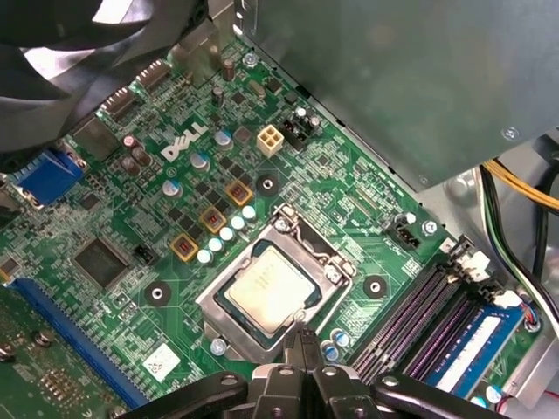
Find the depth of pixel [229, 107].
18.6cm.
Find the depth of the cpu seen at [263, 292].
16.3cm.
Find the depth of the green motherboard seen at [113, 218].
16.8cm.
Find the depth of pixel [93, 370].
14.3cm.
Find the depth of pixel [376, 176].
18.7cm.
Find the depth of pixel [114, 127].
17.7cm.
